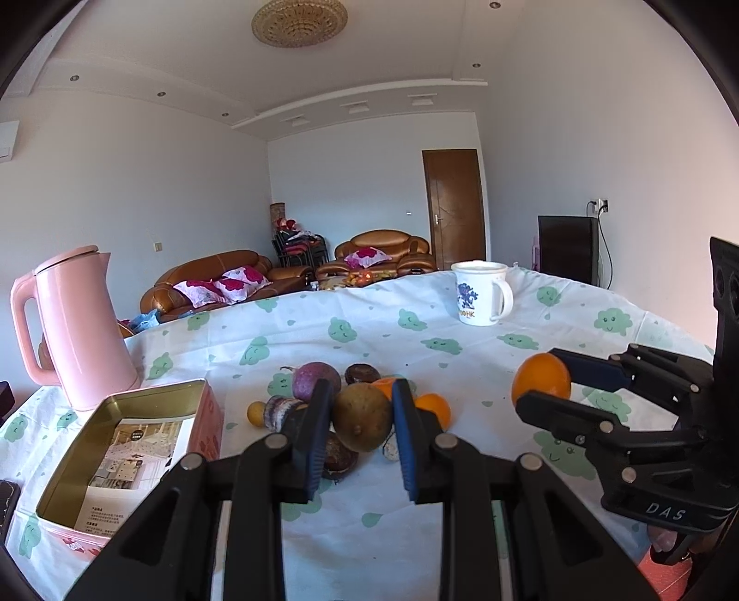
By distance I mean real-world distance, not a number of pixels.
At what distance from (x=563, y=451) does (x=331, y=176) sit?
4723mm

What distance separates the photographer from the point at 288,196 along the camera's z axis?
4.421 m

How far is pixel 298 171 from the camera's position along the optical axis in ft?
13.957

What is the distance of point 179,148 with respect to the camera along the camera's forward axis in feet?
7.842

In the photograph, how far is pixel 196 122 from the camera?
2544 mm

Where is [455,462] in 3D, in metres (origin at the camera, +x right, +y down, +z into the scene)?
(0.026, 0.041, 0.068)

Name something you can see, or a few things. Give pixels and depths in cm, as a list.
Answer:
- white cloth (462, 370): 31.6 cm
- smooth brown-green fruit (361, 416): 10.4 cm

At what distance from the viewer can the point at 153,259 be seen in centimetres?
225.9

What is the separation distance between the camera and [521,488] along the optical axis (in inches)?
2.19

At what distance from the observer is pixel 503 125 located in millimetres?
2517

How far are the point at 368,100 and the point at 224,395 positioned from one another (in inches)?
167.27

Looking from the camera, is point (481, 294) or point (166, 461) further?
point (481, 294)

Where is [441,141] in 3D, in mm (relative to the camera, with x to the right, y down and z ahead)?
(1267, -2756, 3723)

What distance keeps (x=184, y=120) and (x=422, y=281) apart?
147.20 inches

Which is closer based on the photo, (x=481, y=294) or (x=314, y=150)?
(x=481, y=294)

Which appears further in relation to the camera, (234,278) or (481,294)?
(234,278)

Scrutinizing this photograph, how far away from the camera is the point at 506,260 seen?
3487mm

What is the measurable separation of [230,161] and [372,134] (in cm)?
224.0
